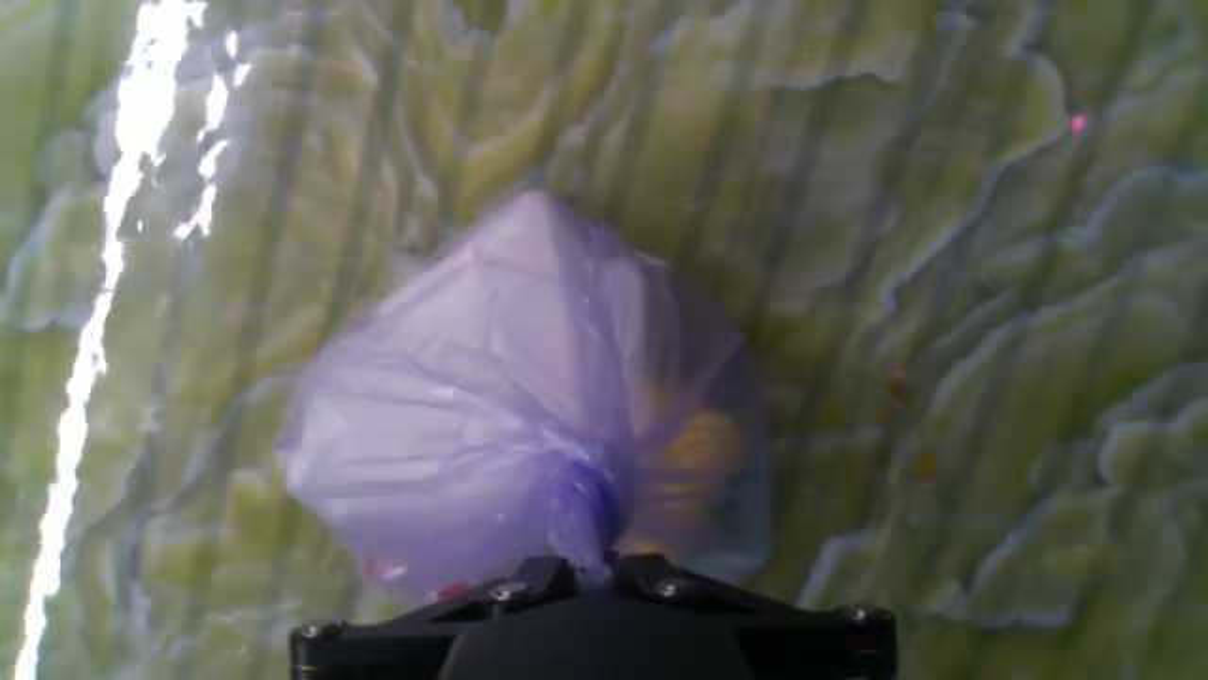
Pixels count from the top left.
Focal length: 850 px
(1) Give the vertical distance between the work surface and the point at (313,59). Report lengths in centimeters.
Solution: 0.0
